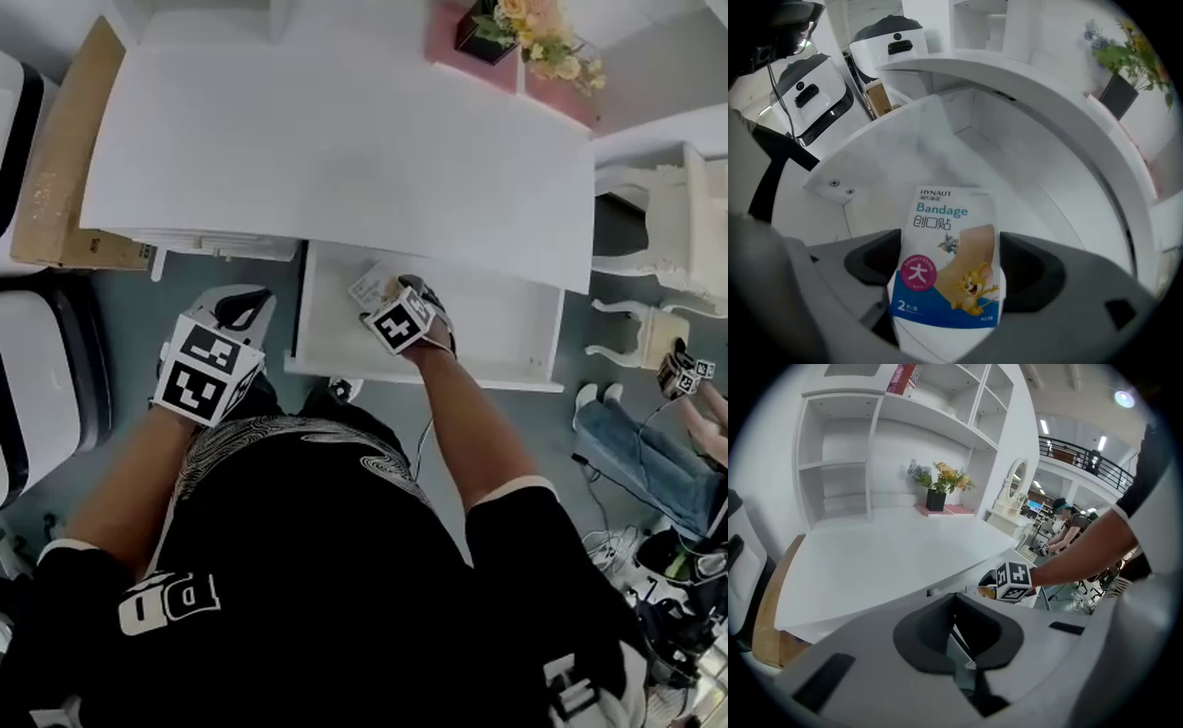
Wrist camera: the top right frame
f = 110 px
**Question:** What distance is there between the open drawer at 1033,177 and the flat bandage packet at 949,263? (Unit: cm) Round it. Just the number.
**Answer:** 16

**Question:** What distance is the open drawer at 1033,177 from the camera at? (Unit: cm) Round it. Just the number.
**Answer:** 14

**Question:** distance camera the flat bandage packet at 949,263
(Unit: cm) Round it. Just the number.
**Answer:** 8

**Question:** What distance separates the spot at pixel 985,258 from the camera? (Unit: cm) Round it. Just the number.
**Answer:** 8

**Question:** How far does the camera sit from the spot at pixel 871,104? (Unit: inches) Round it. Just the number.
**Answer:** 15

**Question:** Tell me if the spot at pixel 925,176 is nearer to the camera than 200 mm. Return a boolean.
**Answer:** True

